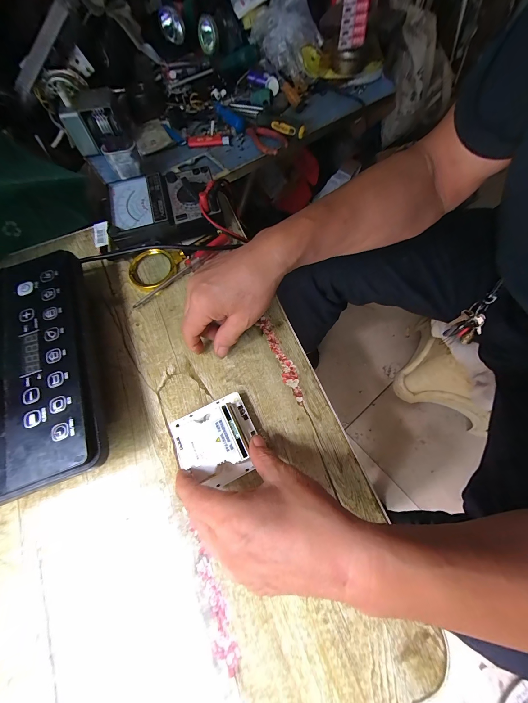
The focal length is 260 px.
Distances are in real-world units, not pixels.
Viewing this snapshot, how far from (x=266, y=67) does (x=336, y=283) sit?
1.874ft

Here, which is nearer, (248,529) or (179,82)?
(248,529)

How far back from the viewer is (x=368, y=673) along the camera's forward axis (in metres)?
0.232

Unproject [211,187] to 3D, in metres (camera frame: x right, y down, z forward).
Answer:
(-0.074, -0.231, 0.369)

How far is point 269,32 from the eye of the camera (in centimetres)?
53.6

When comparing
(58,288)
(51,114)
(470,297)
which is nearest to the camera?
(58,288)

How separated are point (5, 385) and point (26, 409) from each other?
0.137ft

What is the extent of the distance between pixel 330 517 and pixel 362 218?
29.0 cm

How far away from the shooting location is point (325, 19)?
1.887 ft

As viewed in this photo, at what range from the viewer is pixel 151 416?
1.052ft

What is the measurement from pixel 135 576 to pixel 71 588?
0.212ft

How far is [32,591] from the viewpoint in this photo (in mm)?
266

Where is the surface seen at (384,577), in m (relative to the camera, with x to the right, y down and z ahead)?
(0.072, 0.136, 0.158)

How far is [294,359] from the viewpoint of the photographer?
33.8 centimetres

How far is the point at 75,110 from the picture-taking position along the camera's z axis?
465 millimetres

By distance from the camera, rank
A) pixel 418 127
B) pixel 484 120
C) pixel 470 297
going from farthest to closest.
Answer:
pixel 418 127 → pixel 470 297 → pixel 484 120

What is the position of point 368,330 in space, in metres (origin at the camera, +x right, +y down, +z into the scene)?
(0.346, -0.071, 0.866)

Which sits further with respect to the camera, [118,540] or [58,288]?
[58,288]

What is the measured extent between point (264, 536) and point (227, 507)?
0.108ft

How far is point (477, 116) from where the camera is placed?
24.8 cm

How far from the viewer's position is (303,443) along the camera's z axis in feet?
0.992

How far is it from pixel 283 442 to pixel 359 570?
0.152m

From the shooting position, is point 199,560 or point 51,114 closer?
point 199,560
